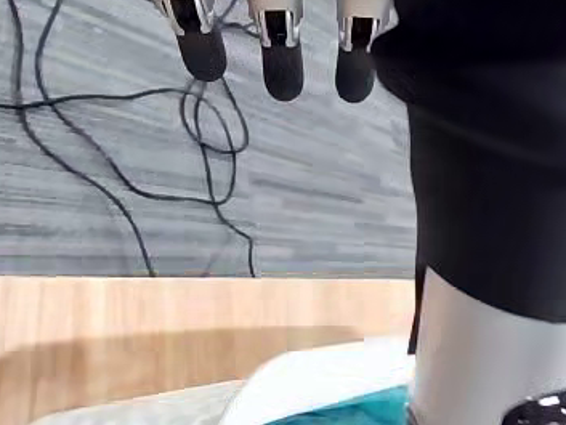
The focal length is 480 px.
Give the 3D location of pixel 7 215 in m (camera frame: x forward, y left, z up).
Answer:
(0.718, 0.352, 0.001)

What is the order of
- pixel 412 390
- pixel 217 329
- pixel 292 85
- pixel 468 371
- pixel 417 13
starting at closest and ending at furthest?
pixel 417 13, pixel 468 371, pixel 412 390, pixel 292 85, pixel 217 329

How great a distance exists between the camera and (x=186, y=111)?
93.5 centimetres

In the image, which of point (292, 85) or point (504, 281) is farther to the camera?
point (292, 85)

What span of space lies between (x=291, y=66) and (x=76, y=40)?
747 mm

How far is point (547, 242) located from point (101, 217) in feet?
2.633

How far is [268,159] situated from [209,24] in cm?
90.3

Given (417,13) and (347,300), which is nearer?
(417,13)

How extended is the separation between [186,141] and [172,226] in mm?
159

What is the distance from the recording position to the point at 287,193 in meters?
1.081

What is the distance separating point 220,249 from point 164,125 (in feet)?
0.801

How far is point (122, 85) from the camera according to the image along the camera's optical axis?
2.805ft

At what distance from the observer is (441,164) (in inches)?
2.54

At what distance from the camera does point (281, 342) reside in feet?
1.178

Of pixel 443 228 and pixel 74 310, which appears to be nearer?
pixel 443 228

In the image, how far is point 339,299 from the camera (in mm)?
401

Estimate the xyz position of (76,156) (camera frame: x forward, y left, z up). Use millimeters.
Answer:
(790, 301, 88)

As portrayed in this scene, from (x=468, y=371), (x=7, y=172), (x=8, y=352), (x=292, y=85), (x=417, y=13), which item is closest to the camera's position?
(x=417, y=13)

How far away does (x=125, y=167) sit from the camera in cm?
84.2

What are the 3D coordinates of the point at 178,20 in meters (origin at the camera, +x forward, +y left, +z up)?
(0.152, 0.031, 0.059)

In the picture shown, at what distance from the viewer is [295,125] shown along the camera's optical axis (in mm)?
1134

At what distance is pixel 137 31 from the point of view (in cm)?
88.9

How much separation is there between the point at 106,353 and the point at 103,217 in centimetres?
55.8
